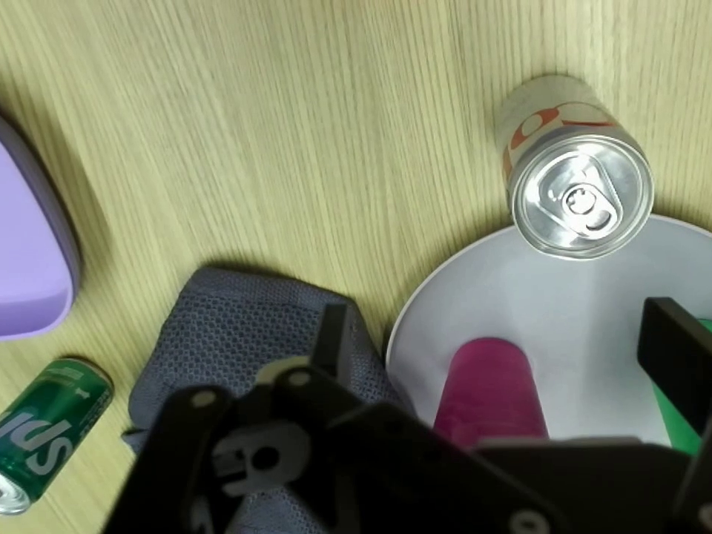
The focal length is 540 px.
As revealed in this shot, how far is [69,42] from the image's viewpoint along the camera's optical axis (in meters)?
0.331

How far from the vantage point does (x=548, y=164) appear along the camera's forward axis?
207 mm

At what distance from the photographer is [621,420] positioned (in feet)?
1.278

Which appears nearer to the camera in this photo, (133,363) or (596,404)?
(596,404)

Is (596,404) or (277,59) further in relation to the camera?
(596,404)

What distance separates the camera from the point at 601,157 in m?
0.202

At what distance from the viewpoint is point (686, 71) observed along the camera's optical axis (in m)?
0.277

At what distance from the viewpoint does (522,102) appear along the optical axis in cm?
26.6

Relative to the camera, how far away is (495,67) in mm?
294

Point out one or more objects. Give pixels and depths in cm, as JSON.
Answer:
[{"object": "gray plate", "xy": [582, 311], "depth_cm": 35.3}, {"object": "table", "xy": [300, 162], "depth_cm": 34.3}, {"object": "magenta cup", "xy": [492, 386], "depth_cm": 32.8}, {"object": "upright Sprite can", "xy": [33, 437], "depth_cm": 39.6}, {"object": "rumpled dark cloth", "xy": [247, 325], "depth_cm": 38.1}, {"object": "silver Coke can", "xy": [578, 196], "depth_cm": 20.9}]

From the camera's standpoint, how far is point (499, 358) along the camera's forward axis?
355 mm

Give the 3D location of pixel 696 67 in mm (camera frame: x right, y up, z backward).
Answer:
(179, 105, -275)

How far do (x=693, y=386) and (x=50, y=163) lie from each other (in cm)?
38.7

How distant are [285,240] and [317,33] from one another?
13.4 centimetres

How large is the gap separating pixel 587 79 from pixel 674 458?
0.250 metres

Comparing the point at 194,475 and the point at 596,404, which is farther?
the point at 596,404

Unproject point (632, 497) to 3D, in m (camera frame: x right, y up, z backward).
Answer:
(0.043, -0.036, -0.083)

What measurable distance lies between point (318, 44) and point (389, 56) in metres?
0.040
